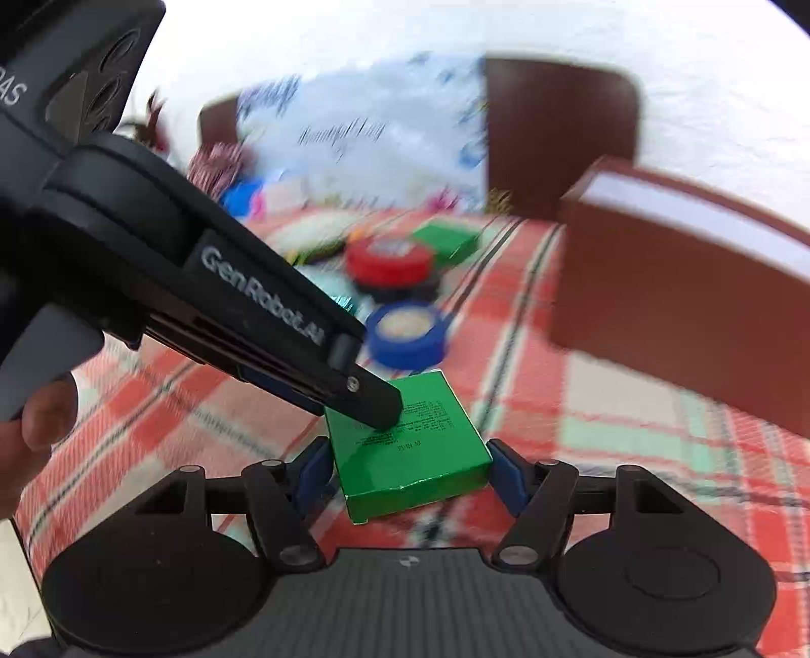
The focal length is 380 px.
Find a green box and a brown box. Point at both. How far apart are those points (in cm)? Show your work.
Green box: pixel (434, 455), depth ≈ 12.4 cm
Brown box: pixel (684, 284), depth ≈ 16.2 cm
Difference across the image ≈ 15.8 cm
Depth difference = 16.2 − 12.4 = 3.8 cm
Distance = √(difference across the image² + depth difference²) = √(15.8² + 3.8²) = 16.3 cm
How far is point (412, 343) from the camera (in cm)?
22.1
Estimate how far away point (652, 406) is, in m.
0.190
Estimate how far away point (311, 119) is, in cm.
51.9
